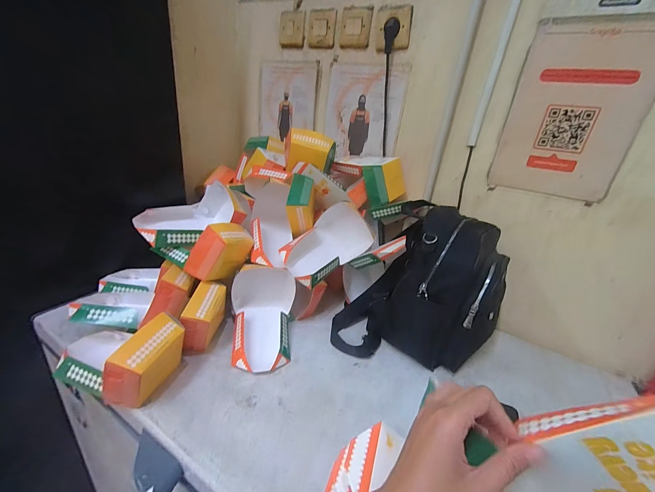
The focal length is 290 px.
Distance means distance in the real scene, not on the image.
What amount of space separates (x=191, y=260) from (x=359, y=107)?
556mm

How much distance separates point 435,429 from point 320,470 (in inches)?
10.38

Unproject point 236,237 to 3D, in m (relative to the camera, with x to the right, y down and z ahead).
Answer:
(-0.173, -0.016, 0.543)

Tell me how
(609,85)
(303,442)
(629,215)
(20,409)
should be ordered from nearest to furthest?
1. (303,442)
2. (609,85)
3. (629,215)
4. (20,409)

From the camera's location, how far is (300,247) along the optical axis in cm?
63.7

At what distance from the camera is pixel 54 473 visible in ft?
2.532

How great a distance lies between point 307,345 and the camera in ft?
1.921

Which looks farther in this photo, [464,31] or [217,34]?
[217,34]

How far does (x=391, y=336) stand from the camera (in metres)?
0.578

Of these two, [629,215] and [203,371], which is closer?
[203,371]

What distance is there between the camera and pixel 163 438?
0.401 metres

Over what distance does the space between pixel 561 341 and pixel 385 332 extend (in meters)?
0.427

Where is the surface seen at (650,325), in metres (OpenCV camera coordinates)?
(0.668, 0.164, 0.590)

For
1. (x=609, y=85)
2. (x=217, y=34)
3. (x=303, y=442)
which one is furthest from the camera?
(x=217, y=34)

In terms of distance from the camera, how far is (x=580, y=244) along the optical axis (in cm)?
60.2

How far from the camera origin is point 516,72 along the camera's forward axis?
562mm

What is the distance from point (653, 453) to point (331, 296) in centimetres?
63.3

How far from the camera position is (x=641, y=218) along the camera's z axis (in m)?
0.543

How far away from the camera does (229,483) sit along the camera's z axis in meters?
0.360

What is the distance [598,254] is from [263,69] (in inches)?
37.13

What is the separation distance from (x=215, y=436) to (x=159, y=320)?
19.1 cm

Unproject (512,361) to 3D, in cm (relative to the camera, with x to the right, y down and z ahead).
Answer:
(40.1, 25.1, 62.0)
